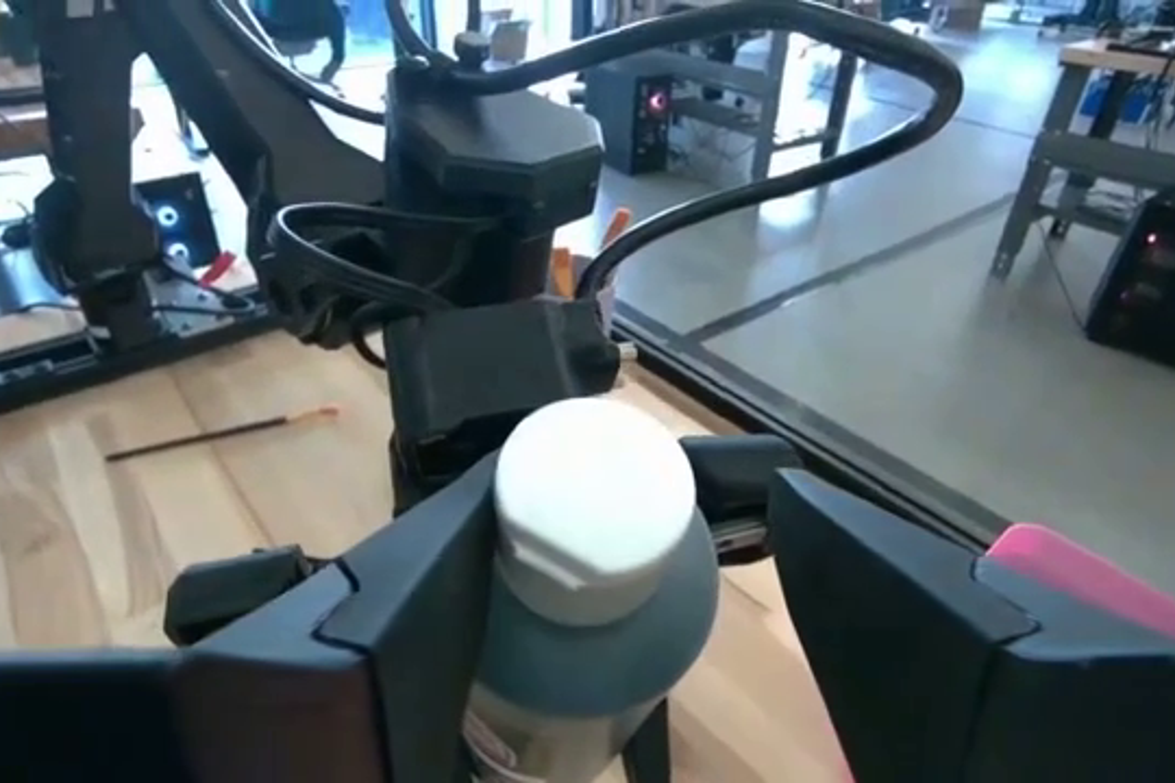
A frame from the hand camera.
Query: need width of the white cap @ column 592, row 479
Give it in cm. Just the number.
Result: 2.5
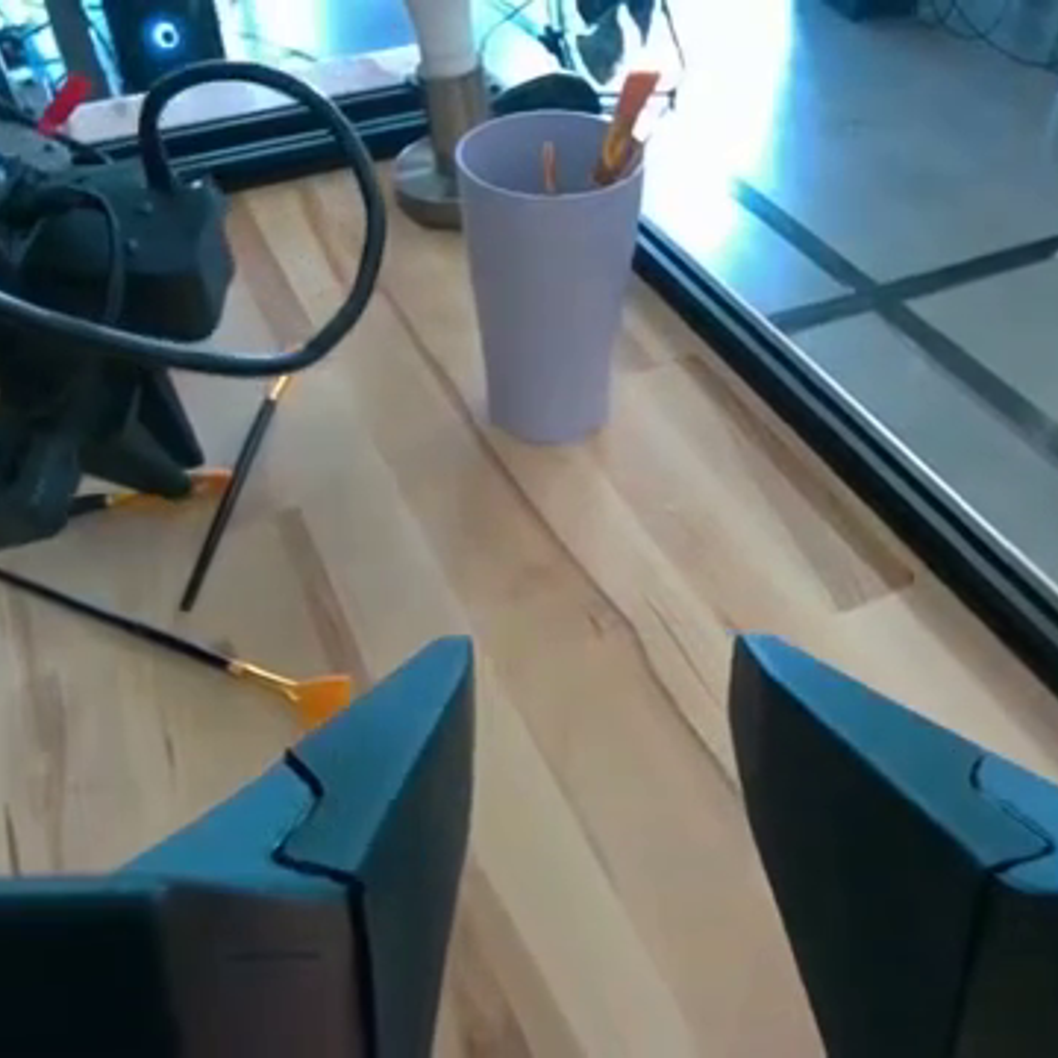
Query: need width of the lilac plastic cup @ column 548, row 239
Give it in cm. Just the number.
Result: 6.6
